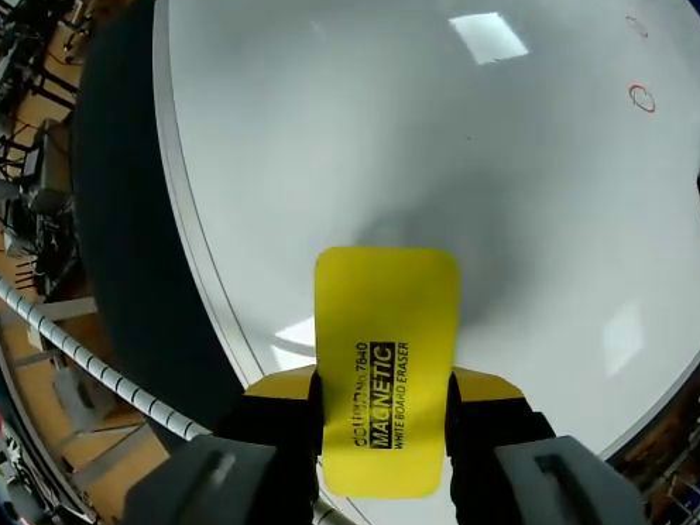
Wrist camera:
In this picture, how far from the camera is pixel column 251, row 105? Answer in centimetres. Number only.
15.5
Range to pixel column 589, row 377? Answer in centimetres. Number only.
14.0
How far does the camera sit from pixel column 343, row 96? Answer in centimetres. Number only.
14.9
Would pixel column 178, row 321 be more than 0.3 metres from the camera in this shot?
no
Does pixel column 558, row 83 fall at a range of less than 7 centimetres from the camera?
no
